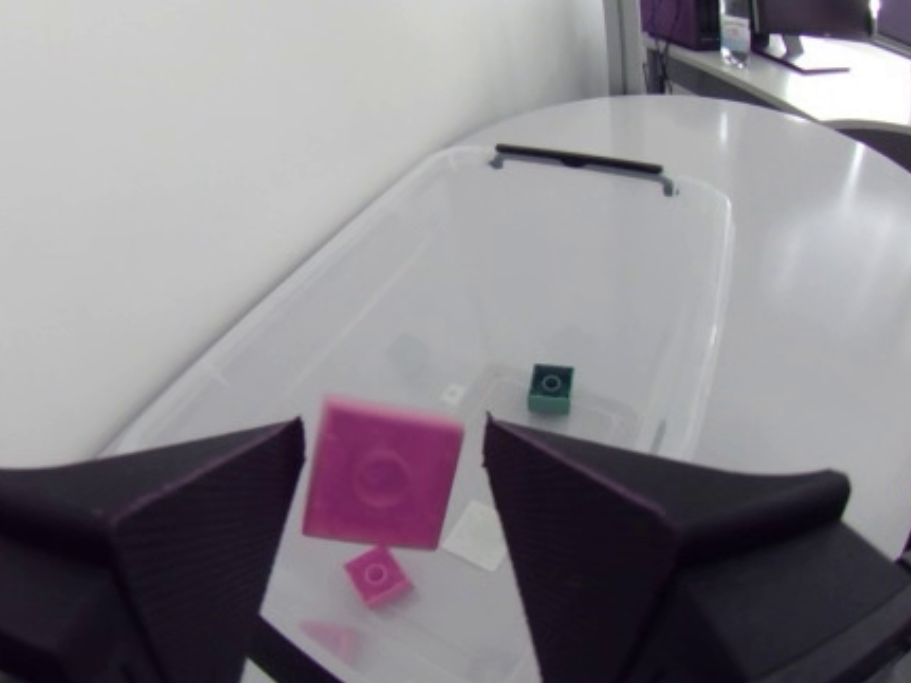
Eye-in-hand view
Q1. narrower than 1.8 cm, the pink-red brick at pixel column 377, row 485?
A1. no

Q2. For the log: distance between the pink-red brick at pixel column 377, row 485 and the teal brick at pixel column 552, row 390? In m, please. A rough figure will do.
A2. 0.26 m

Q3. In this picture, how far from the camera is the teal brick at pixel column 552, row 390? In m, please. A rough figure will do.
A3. 0.33 m

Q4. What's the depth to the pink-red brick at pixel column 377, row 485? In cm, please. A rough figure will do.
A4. 10 cm

